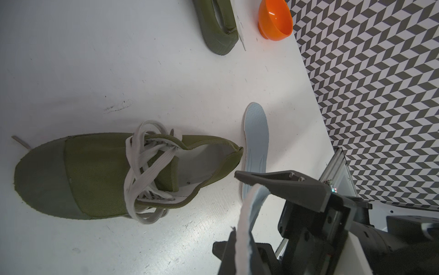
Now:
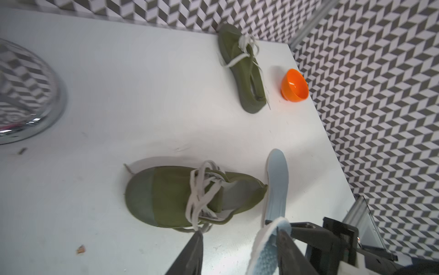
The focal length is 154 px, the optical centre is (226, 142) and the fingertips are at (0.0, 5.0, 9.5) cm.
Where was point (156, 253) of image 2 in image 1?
[101, 249]
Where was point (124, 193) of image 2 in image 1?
[14, 182]
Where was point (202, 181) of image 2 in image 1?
[138, 153]
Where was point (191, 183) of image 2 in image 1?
[127, 156]
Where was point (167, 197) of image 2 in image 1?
[95, 179]
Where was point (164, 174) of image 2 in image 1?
[82, 146]
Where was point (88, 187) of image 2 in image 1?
out of view
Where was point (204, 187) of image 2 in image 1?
[144, 160]
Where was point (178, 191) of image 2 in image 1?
[110, 169]
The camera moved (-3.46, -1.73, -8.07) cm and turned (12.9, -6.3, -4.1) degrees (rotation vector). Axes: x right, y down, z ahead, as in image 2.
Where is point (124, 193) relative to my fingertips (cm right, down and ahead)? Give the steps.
Match in image 1: (14, 182)
Lens distortion: small
Corrected for the turn = (14, 182) rotated by (-12.9, 6.3, 4.1) degrees = (41, 199)
Disparity in x = 41 - 124 = -83 px
Pixels from centre = 41 - 226 = -185 px
Depth = (focal length × move right - pixels from centre × move ahead) / disparity = (154 × (-3.46) - (-185) × (-8.07)) / (-83) = (-532.84 - 1492.95) / (-83) = -2025.79 / (-83) = 24.4 cm
Right of the camera ≈ -16.3 cm
Down from the camera ≈ 7.5 cm
Offset = (right, down, depth) - fingertips = (-16.3, 7.5, 24.4) - (0.0, 5.0, 9.5) = (-16.3, 2.5, 14.9) cm
Is that point where the fingertips would close? no
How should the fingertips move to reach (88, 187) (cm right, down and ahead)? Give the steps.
Match in image 1: out of view, so can't triangulate
Estimated depth ≈ 22.8 cm
Right of the camera ≈ -20.7 cm
Down from the camera ≈ 6.2 cm
Offset = (right, down, depth) - fingertips = (-20.7, 6.2, 22.8) - (0.0, 5.0, 9.5) = (-20.7, 1.2, 13.3) cm
Is that point where the fingertips would close? no
